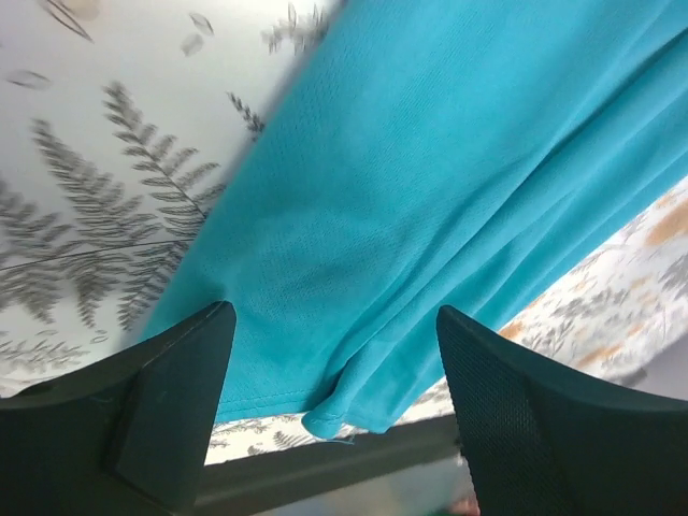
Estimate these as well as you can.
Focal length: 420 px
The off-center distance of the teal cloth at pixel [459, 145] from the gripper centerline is 46 mm to the right.
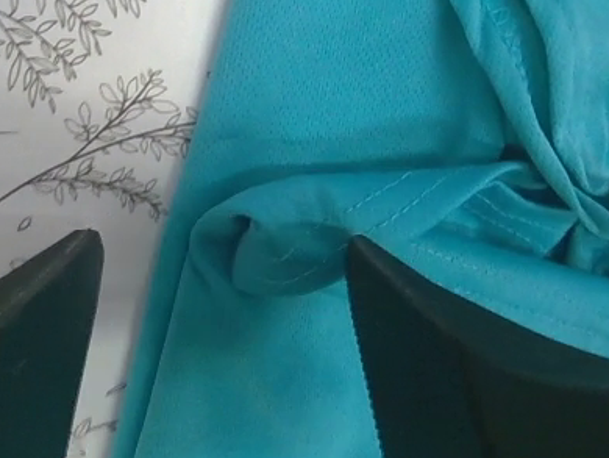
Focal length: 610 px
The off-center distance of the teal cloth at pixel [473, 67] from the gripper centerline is 69 mm to the right.
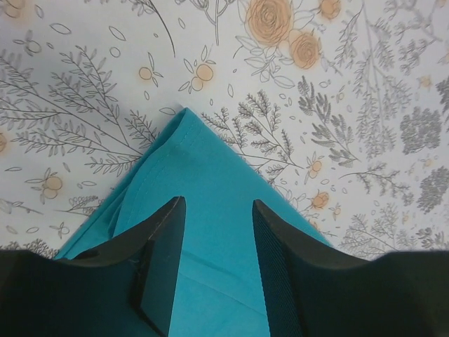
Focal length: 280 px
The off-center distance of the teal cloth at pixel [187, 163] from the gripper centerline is 23 mm to the left.
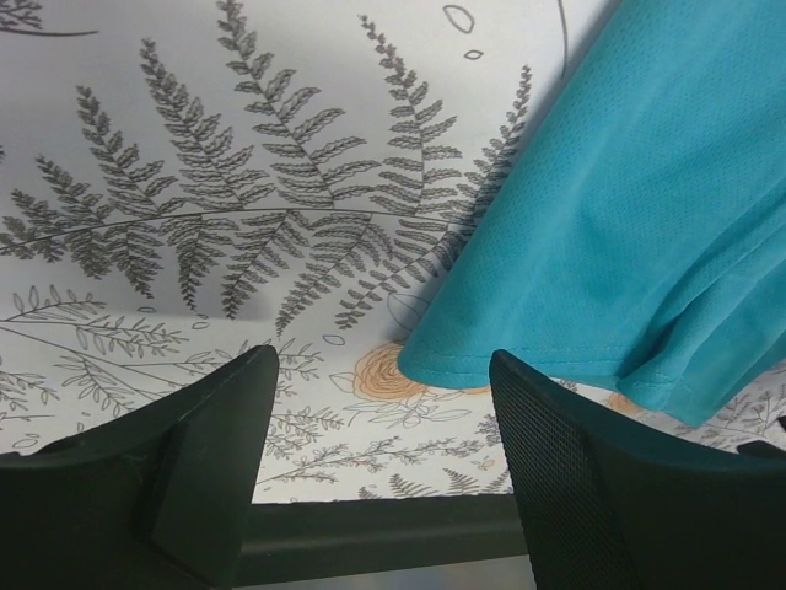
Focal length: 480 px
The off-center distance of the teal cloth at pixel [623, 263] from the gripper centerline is 86 mm to the right.
